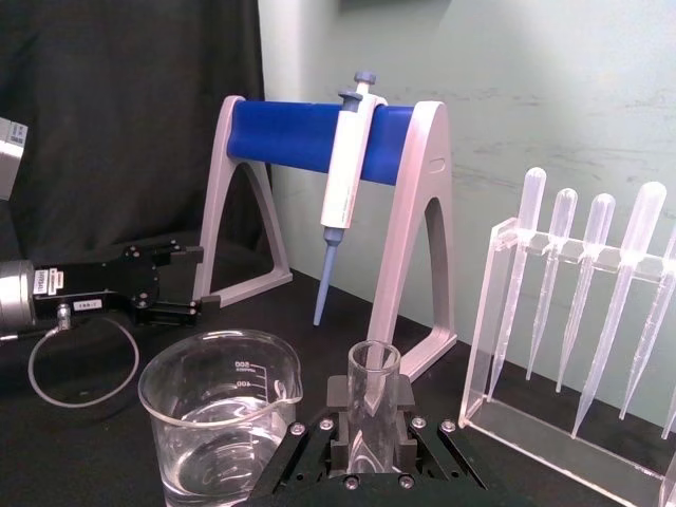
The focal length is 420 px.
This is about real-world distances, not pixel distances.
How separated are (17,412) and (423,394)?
38.0cm

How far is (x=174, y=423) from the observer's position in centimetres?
21.2

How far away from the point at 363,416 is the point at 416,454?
2.0 centimetres

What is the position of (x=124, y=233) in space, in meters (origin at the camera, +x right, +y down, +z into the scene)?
(-0.407, -0.039, 0.790)

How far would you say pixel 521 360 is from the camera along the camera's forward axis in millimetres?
798

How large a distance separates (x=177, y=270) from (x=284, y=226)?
52.1 centimetres

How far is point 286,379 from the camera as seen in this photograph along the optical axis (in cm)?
28.1

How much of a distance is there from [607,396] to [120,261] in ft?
2.416

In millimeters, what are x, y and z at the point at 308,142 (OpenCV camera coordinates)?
(-29, -116, 430)

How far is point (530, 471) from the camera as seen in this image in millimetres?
330

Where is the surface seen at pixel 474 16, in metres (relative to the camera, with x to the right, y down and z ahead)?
(0.225, -0.390, 0.674)

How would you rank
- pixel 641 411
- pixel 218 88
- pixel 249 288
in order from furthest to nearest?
pixel 218 88 → pixel 641 411 → pixel 249 288

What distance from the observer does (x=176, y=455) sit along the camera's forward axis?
228 mm

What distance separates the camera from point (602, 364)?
1.002ft

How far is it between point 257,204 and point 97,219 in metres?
0.348

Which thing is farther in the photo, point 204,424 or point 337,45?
point 337,45

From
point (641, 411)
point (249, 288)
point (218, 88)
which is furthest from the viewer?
point (218, 88)

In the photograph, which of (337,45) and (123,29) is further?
(337,45)

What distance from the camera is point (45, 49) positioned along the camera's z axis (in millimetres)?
627

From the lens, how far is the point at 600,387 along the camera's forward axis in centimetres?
67.2

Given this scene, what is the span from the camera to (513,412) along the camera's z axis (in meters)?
0.384

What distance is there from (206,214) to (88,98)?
0.354 metres

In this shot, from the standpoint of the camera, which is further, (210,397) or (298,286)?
(298,286)
